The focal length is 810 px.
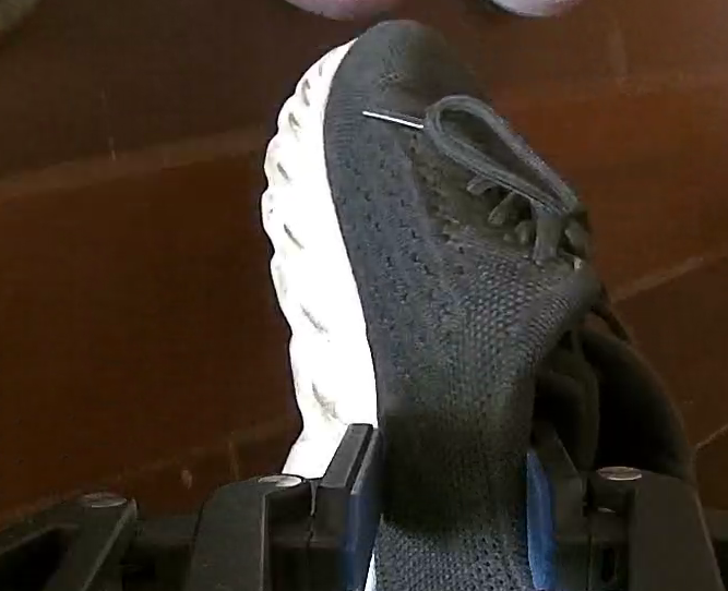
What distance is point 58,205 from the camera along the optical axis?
0.283 m

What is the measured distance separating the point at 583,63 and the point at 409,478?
339mm

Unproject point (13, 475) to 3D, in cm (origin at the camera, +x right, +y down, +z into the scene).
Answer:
(-12.8, 6.6, 27.4)

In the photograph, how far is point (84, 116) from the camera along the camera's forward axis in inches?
11.29

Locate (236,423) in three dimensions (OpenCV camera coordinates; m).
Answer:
(-0.051, 0.050, 0.318)

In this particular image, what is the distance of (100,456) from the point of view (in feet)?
0.954

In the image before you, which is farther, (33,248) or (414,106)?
(33,248)

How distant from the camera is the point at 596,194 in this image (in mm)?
417

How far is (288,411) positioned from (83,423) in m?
0.084

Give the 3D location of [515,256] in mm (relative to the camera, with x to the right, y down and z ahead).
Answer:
(25, -6, 134)

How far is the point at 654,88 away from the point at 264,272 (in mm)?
264

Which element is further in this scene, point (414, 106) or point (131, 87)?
point (131, 87)

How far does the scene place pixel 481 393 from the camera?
0.127m

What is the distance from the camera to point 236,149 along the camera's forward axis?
316 mm

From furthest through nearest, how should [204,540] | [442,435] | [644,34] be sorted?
1. [644,34]
2. [442,435]
3. [204,540]

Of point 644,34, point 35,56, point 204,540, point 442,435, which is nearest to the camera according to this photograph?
point 204,540

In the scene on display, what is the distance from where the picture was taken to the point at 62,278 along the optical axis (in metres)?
0.283

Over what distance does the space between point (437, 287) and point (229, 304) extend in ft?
0.635

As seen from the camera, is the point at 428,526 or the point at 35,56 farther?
the point at 35,56

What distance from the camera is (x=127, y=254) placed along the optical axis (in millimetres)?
296

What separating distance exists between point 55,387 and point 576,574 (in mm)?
228

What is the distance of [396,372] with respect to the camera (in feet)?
0.446

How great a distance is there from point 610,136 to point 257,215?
0.210 meters
